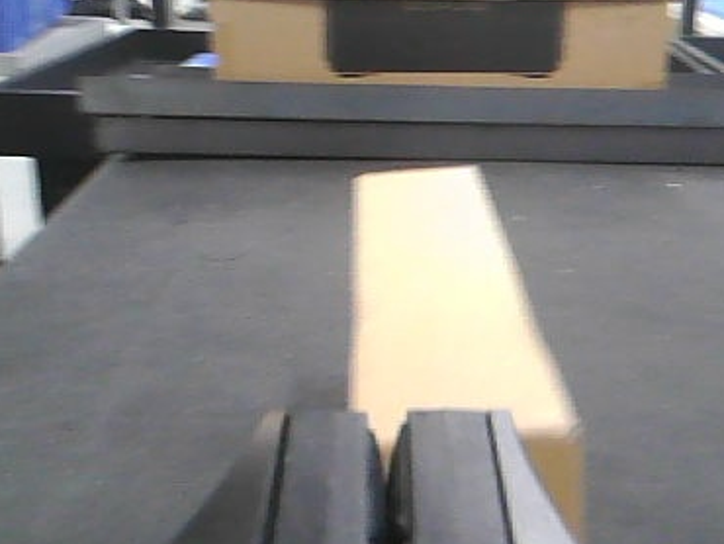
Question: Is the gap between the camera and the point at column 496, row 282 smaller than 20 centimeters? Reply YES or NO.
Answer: NO

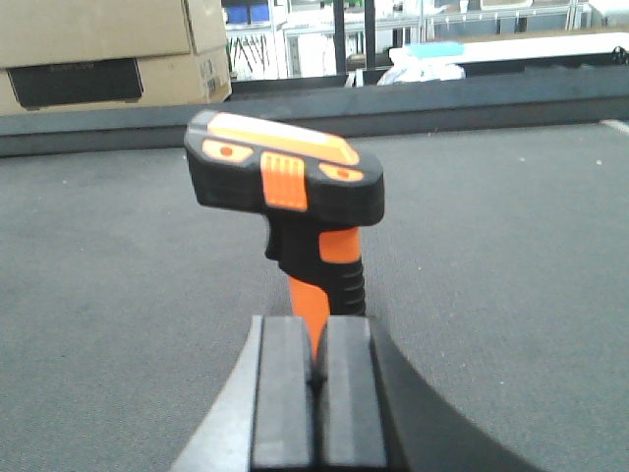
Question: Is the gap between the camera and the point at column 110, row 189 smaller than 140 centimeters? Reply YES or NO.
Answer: YES

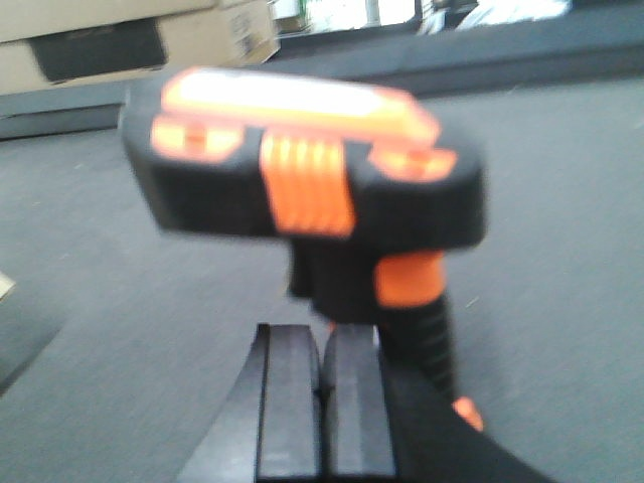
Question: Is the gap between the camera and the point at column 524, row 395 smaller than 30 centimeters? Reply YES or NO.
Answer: YES

